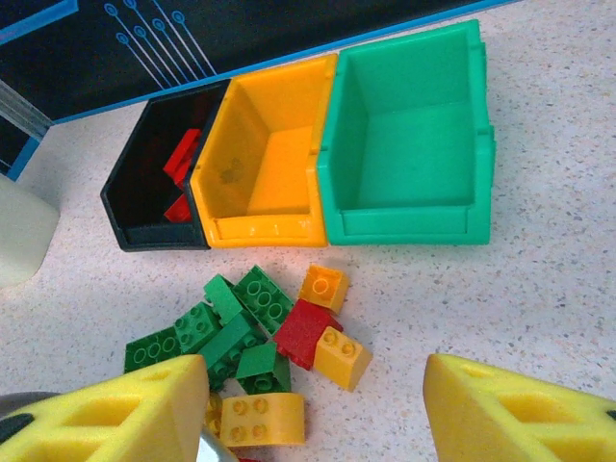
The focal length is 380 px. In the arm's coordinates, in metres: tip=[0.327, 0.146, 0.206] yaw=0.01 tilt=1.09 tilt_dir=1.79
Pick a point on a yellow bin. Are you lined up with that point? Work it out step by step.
Yellow bin: at (253, 182)
Where the gripper would land if it went straight down: (424, 442)
Error right in the image ≈ -0.138 m
Error up in the image ≈ 0.254 m
Image right, in the arm's axes = (cos(yaw), sin(yaw)) = (cos(0.01), sin(0.01)) = (1.000, 0.010)
Image up, in the arm's axes = (-sin(yaw), cos(yaw)) = (-0.010, 1.000)
Move = error right × image right + error up × image up = -0.138 × (1.000, 0.010) + 0.254 × (-0.010, 1.000) = (-0.141, 0.253) m
Target = tip + move = (0.327, 0.146) + (-0.141, 0.253) = (0.186, 0.399) m
Length of the move = √((-0.141)² + 0.253²) = 0.290 m
Lined up (within 0.02 m)? 0.290 ≥ 0.02, so no
